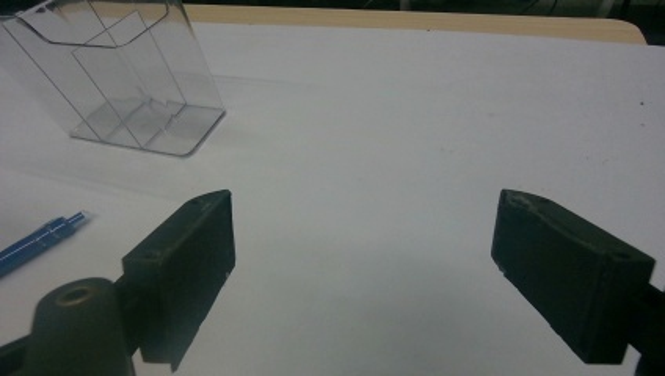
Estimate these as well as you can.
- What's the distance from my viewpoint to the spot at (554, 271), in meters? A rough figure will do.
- 0.08 meters
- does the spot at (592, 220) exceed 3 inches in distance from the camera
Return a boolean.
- True
